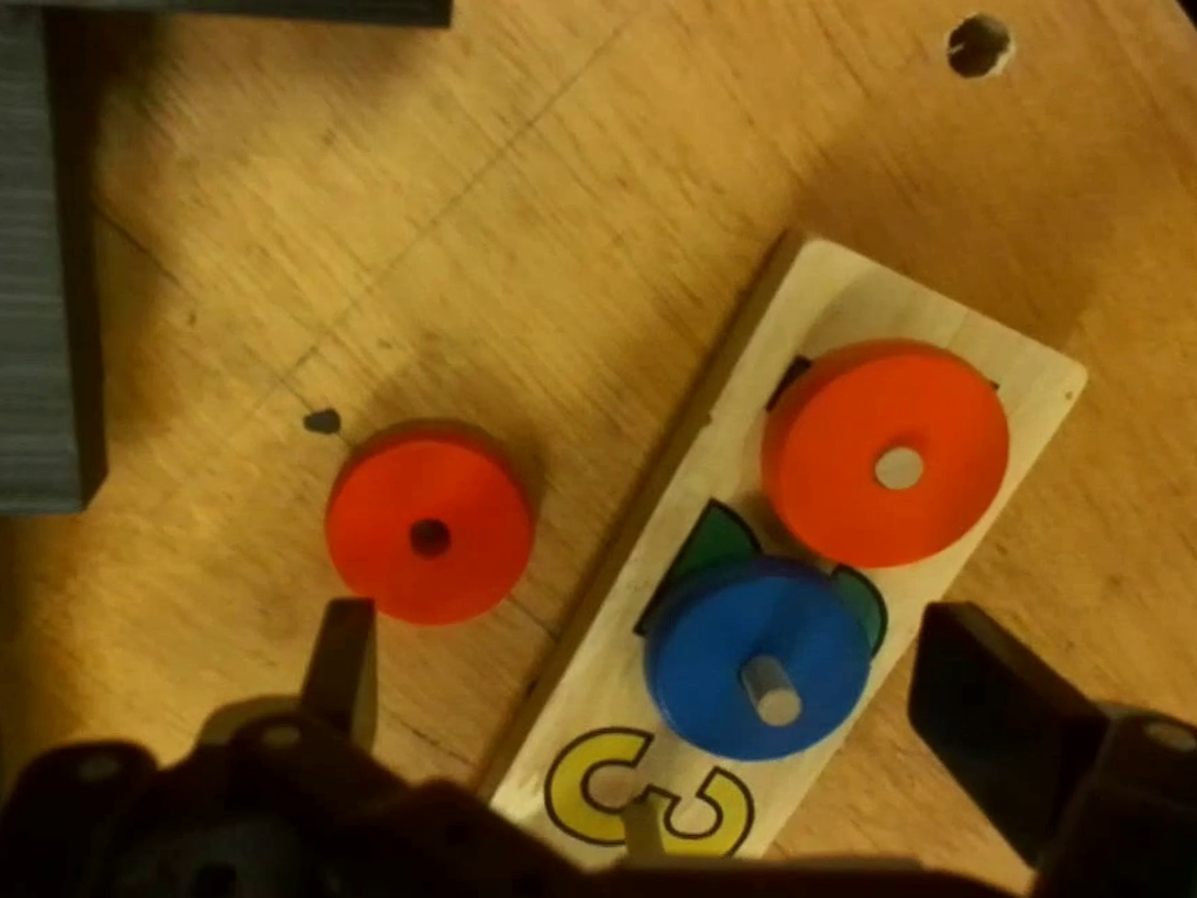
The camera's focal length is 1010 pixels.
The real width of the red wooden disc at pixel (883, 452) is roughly 37 mm.
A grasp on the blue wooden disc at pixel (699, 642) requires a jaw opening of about 35 mm.
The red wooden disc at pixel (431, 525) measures 35 mm across.
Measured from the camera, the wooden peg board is 187 mm away.
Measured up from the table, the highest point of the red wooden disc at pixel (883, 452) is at 23 mm.
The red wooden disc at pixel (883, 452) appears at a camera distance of 156 mm.
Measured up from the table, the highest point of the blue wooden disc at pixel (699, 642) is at 23 mm.
